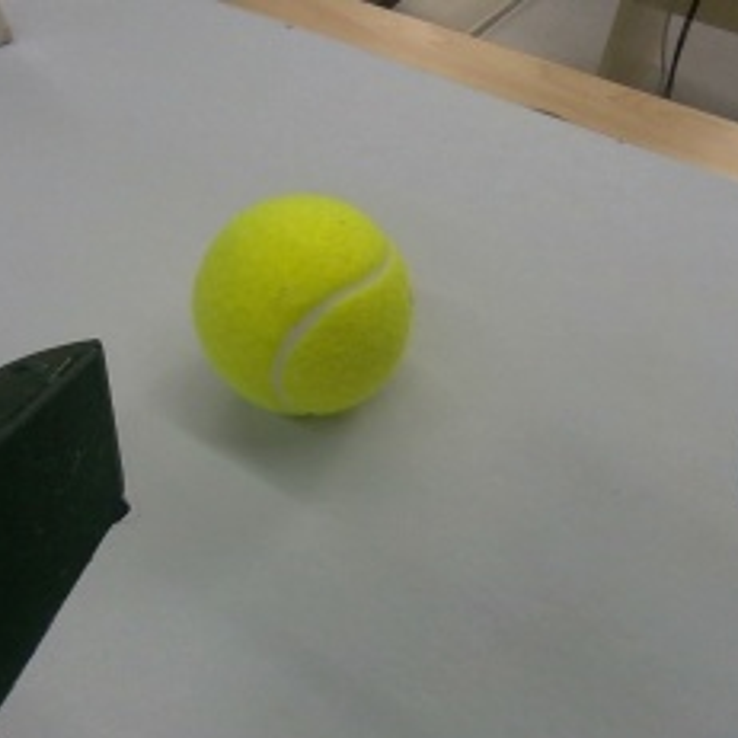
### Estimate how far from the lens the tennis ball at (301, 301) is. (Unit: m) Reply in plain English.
From where the picture was taken, the tennis ball at (301, 301) is about 0.186 m away.

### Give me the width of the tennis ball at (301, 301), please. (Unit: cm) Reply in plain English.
A grasp on the tennis ball at (301, 301) requires a jaw opening of about 6.3 cm.

